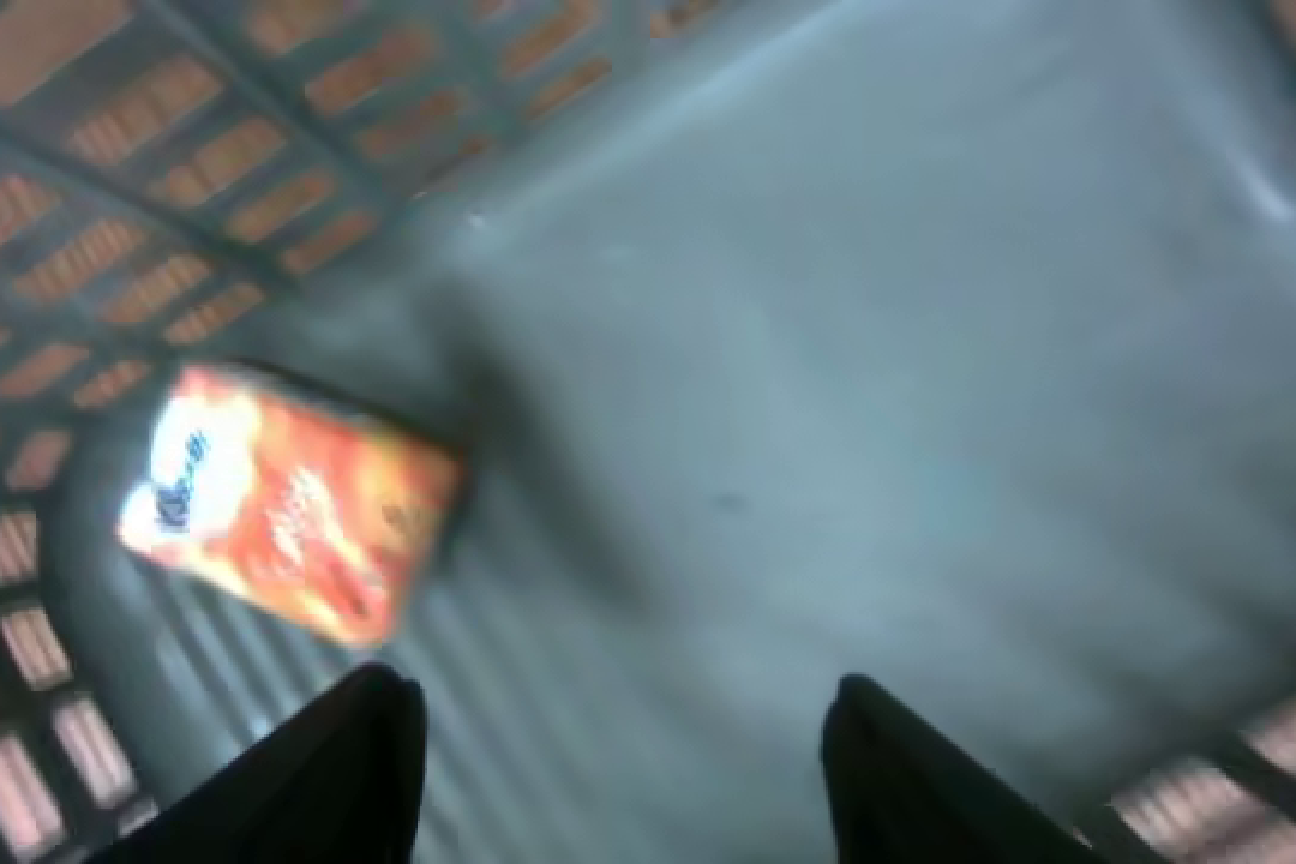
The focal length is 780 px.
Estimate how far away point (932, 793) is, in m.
0.066
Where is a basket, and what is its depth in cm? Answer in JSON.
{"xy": [925, 363], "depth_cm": 21.5}
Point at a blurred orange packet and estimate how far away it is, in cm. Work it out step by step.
Position in the image: (289, 531)
Edge pixels: (152, 443), (426, 560)
Size in the image = √((426 - 152)² + (560 - 443)²) = 298 px
Actual size ≈ 7.7 cm
Depth = focal length · actual size / size in the image = 780 · 7.7 / 298 = 20.2 cm
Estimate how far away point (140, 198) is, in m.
0.156
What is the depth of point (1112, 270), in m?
0.213
